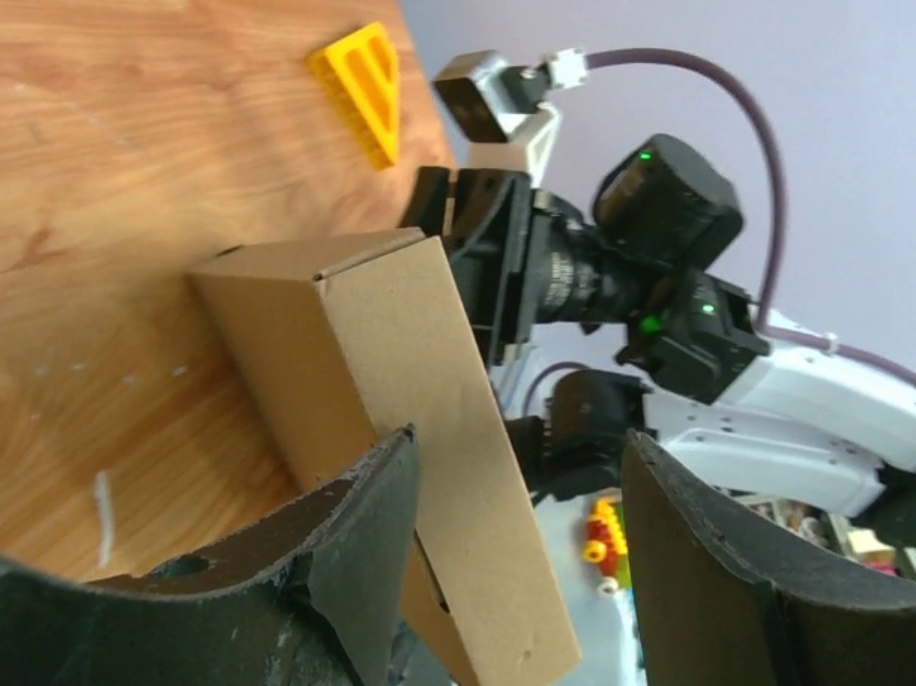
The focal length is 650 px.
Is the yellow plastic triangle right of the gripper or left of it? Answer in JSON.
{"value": "left"}
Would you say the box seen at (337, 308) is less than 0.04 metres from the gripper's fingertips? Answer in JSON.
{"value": false}
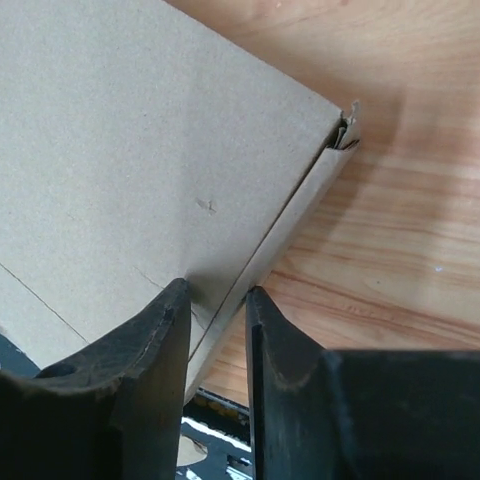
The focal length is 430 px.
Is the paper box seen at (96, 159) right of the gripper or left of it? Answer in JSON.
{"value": "left"}
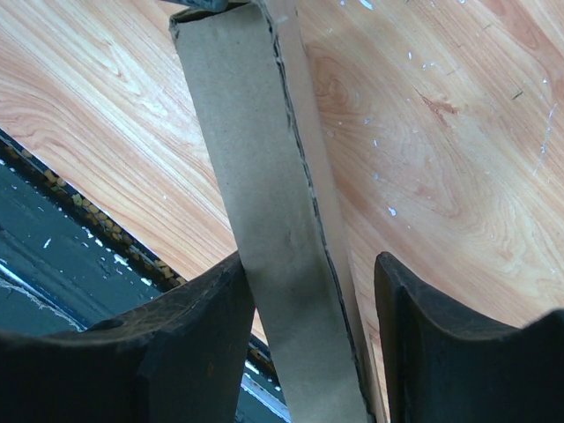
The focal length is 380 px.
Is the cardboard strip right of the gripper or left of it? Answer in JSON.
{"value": "left"}
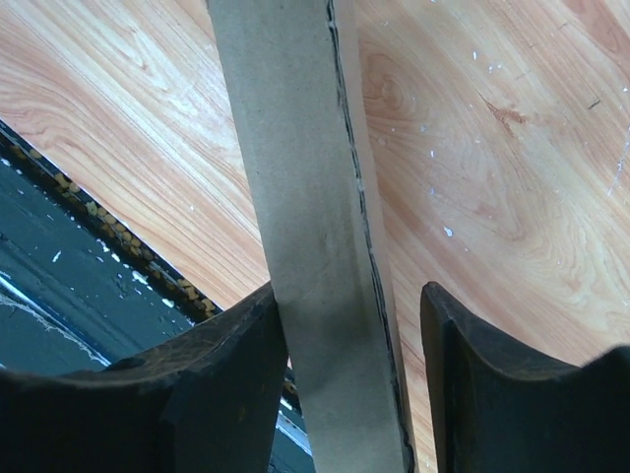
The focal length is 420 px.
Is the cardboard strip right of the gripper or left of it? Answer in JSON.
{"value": "left"}
